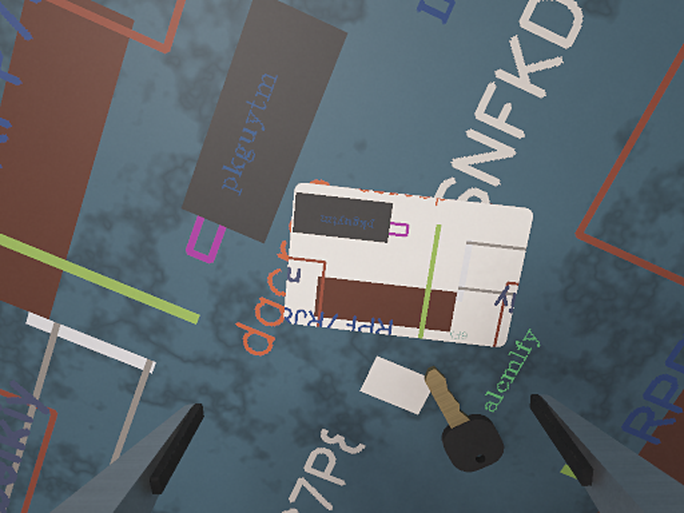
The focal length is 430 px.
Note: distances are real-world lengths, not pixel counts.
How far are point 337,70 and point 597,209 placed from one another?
104mm

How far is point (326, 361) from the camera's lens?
0.563 feet

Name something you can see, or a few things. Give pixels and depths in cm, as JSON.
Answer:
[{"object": "key", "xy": [464, 429], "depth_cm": 17.3}, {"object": "card", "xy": [404, 263], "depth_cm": 16.1}]

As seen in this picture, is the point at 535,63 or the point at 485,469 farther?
the point at 485,469

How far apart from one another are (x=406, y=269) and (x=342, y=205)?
3.4cm

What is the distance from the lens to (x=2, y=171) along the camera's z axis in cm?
15.8

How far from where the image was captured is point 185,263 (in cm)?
16.4

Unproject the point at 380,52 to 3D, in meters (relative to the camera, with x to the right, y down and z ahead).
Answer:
(0.013, -0.068, 0.145)

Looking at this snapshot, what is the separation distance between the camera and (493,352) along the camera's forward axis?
0.169 meters

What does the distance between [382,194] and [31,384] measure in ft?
0.531

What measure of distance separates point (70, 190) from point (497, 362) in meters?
0.174

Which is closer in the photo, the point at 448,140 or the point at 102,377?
the point at 448,140

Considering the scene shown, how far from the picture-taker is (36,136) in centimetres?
15.5

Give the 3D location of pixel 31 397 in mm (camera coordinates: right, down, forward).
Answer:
(-128, 58, 179)

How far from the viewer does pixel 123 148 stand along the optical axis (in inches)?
6.10

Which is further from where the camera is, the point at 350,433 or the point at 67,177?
the point at 350,433

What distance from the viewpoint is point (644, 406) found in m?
0.172

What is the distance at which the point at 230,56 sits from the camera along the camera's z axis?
0.147m
